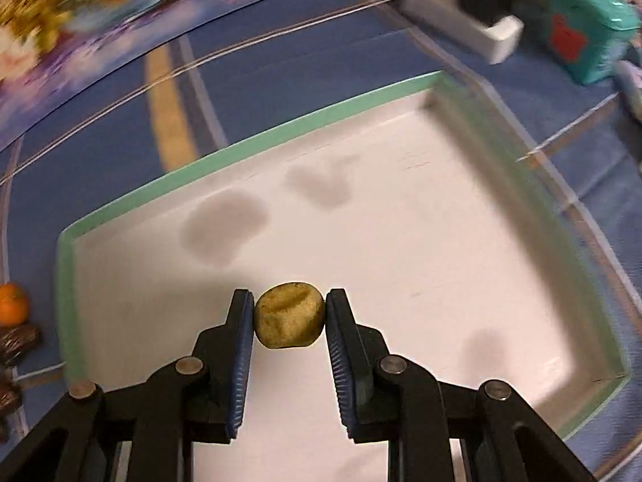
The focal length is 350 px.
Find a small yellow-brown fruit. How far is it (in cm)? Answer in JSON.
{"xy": [289, 314], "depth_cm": 10.3}
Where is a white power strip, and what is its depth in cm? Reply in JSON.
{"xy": [459, 15], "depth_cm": 24.3}
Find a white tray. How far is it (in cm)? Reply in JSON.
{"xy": [265, 155], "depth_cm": 22.4}
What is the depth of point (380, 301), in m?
0.179
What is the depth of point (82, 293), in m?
0.209
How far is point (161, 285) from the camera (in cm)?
20.9
